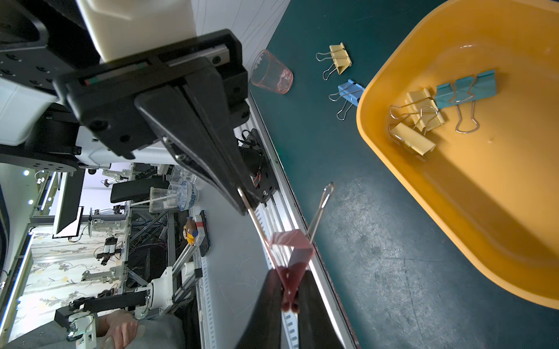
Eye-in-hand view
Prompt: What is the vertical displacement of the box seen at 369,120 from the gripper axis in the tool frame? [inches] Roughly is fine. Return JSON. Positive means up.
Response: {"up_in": 1}

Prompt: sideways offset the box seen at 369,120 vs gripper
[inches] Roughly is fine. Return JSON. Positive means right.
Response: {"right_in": 4}

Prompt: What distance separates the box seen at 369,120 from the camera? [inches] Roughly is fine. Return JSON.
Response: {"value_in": 10}

